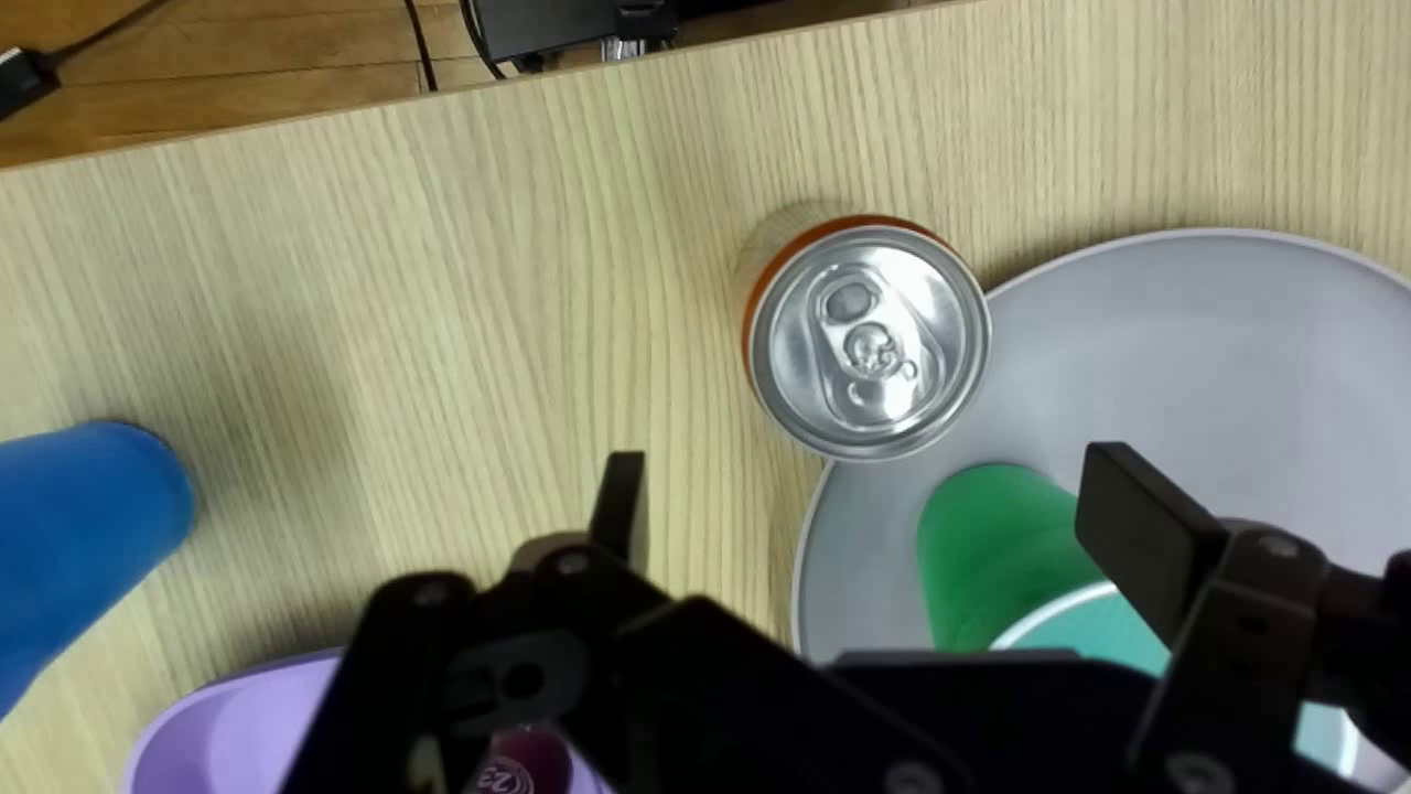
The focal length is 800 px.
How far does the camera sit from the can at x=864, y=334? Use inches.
~7.0 inches
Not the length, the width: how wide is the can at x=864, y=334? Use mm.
~55 millimetres
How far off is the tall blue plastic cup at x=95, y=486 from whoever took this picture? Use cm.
~25.5 centimetres
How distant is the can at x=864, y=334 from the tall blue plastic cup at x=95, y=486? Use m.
~0.245 metres
